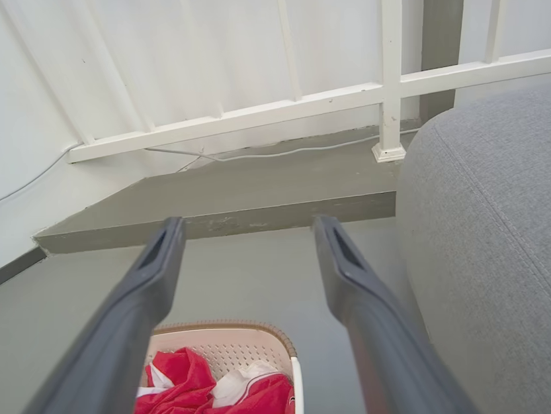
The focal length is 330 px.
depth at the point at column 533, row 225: 0.273 m
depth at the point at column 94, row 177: 0.930 m
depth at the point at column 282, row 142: 1.041 m
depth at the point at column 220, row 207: 0.808 m
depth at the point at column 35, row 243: 0.886 m
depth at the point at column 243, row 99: 0.997 m
